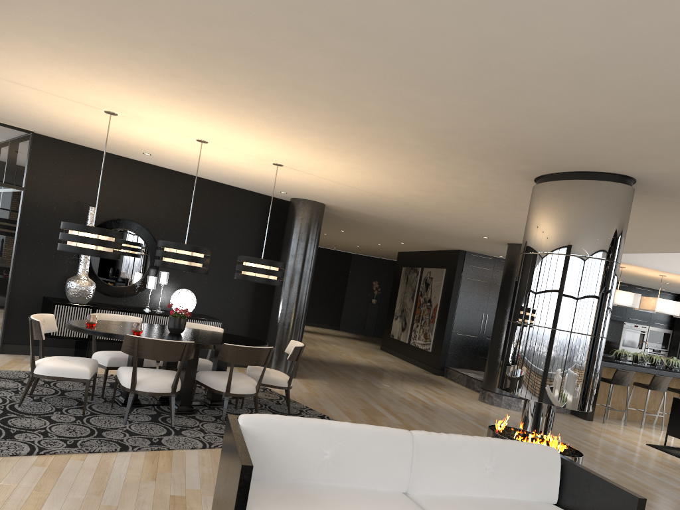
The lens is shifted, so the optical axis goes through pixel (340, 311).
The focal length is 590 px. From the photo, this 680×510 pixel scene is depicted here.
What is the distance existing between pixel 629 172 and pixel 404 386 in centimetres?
635

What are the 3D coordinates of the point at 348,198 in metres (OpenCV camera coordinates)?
(0.12, -1.55, 8.07)

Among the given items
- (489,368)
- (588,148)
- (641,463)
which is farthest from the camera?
(489,368)

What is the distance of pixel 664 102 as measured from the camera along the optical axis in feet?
9.82

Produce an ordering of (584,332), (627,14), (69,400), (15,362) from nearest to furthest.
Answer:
(627,14) < (584,332) < (69,400) < (15,362)

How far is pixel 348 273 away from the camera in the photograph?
20394 millimetres

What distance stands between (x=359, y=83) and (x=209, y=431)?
11.0 feet

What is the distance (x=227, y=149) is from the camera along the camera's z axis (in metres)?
6.10

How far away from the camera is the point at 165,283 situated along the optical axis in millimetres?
8084

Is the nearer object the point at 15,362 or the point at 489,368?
the point at 15,362

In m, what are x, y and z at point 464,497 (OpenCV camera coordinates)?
(0.69, 1.04, 3.26)

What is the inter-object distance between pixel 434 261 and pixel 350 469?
1090 cm

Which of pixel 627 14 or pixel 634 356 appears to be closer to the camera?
pixel 627 14

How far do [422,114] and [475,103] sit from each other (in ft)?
1.49

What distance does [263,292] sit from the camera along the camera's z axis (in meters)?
9.33

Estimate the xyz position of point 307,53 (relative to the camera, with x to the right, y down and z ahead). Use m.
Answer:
(-0.17, -1.39, 3.16)

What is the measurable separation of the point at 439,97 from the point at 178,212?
563 centimetres

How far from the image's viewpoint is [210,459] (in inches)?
184

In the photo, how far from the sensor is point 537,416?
4.84 meters

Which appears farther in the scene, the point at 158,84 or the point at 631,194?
the point at 631,194

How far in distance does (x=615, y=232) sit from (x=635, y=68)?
2.04m

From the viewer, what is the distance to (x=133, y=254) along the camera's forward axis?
26.3 ft

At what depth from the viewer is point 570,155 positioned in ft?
13.8
